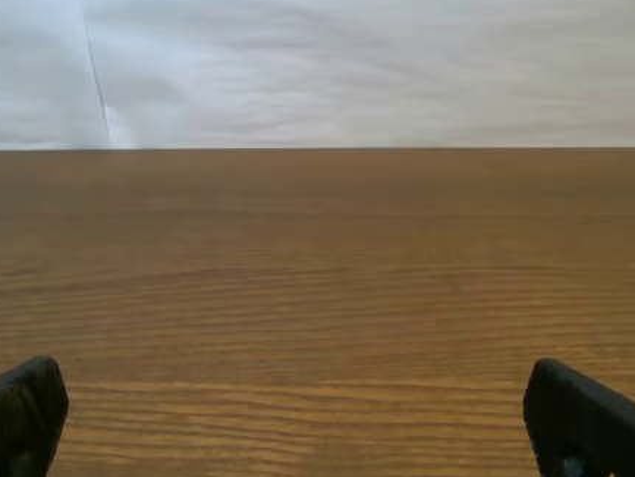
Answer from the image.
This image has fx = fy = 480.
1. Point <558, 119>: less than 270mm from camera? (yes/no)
no
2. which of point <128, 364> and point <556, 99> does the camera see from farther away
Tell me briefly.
That would be point <556, 99>.
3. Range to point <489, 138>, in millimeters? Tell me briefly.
Approximately 642mm.
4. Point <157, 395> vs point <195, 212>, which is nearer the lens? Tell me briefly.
Point <157, 395>, by the look of it.
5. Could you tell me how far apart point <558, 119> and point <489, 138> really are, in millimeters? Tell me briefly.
Estimated: 88mm.
